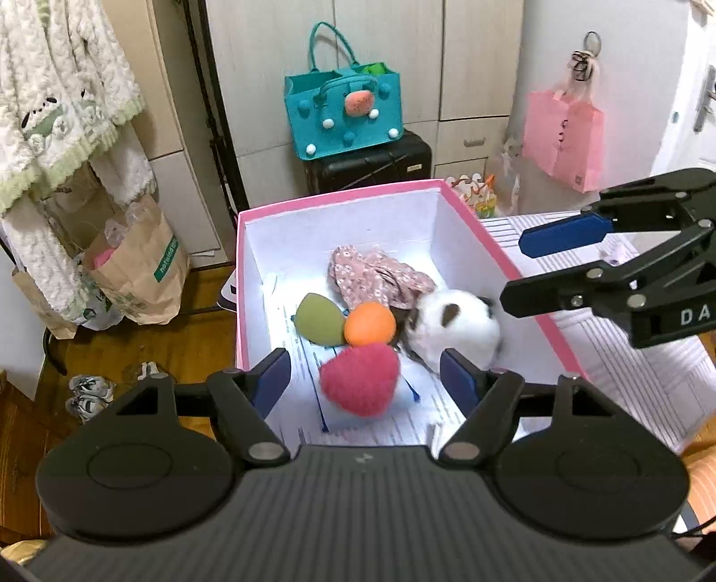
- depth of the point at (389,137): 83 cm
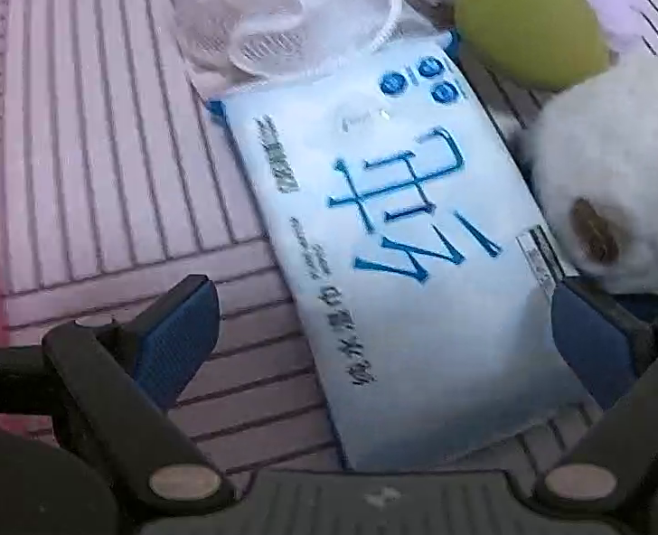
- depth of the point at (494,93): 20 cm
